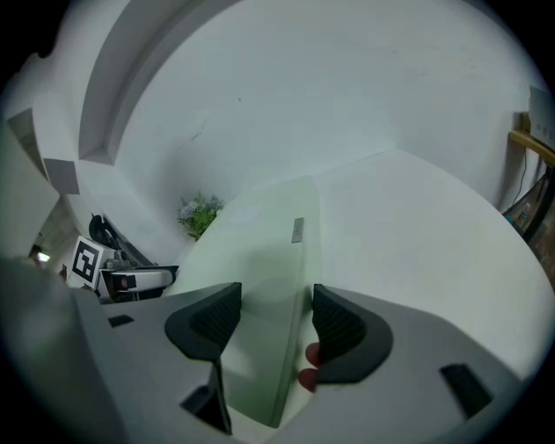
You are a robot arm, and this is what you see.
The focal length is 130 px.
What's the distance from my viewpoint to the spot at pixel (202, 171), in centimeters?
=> 40.7 cm
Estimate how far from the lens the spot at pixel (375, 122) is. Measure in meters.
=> 0.254 m
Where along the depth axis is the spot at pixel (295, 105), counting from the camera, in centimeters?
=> 26.6 cm
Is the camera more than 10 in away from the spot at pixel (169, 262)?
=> Yes
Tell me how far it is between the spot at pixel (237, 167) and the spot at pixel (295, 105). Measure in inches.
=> 9.5 in
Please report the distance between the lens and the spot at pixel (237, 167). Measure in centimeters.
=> 38.9 cm
